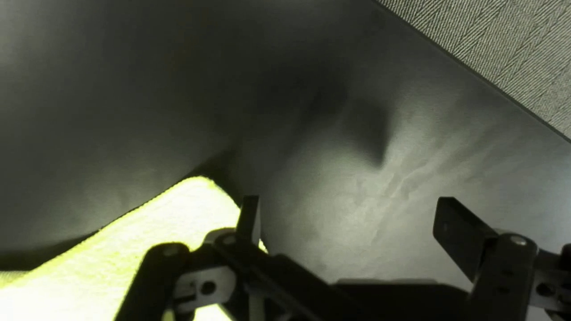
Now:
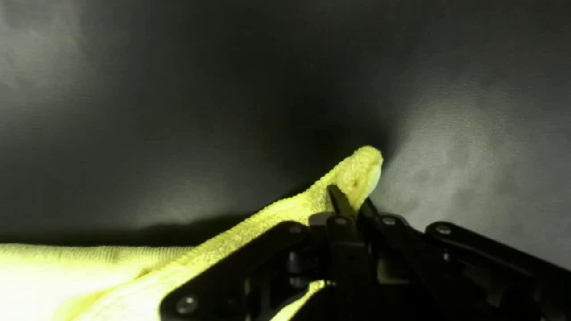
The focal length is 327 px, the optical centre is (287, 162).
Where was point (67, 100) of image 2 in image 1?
out of view
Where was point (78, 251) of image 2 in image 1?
out of view
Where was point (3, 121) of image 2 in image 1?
out of view
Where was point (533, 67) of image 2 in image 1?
[324, 141]
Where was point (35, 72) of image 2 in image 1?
out of view
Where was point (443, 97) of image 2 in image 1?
[254, 158]
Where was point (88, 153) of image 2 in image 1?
out of view
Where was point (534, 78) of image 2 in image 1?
[325, 149]
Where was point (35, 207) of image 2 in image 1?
out of view
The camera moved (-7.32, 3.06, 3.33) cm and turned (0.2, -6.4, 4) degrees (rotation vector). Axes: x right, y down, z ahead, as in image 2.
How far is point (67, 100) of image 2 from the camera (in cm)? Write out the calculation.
Same point in image 1: out of view, so can't triangulate
Depth ≈ 16.1 cm
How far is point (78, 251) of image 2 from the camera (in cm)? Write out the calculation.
Same point in image 1: out of view, so can't triangulate
Depth ≈ 18.1 cm
